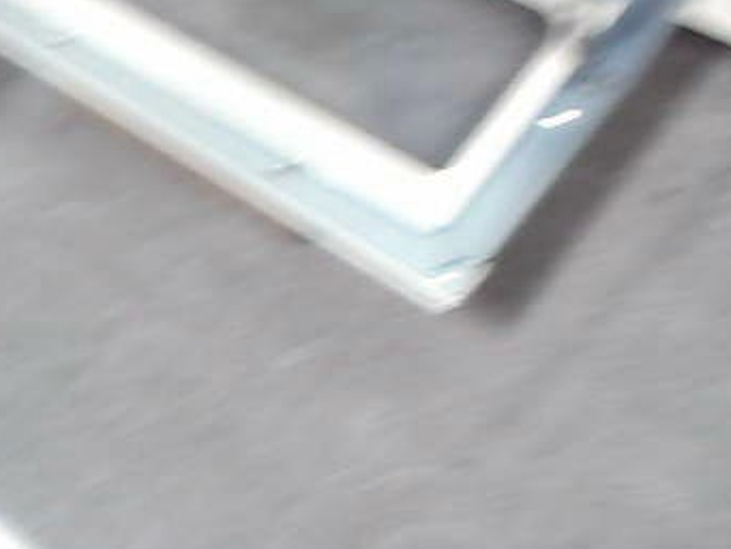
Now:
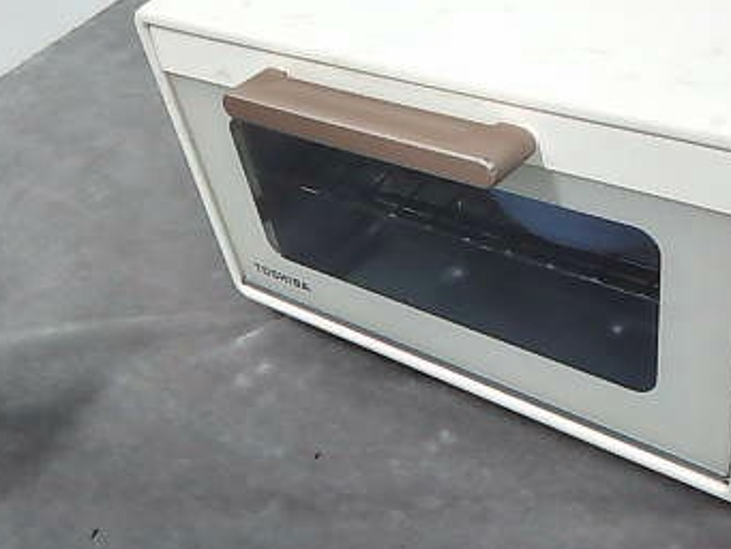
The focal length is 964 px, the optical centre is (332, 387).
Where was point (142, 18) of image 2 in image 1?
out of view
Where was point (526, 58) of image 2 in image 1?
out of view
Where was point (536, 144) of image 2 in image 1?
out of view
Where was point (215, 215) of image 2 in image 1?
out of view
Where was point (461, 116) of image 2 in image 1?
out of view
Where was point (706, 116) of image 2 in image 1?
out of view
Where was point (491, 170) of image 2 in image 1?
out of view
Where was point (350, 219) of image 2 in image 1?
out of view
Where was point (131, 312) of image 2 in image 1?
out of view
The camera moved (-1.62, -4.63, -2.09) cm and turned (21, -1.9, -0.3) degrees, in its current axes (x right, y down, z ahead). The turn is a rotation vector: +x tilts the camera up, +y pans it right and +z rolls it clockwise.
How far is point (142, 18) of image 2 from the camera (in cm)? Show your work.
Same point in image 1: out of view, so can't triangulate
Depth by eye ≈ 44.3 cm
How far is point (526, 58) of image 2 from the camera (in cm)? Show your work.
Same point in image 1: out of view, so can't triangulate
Depth by eye ≈ 34.5 cm
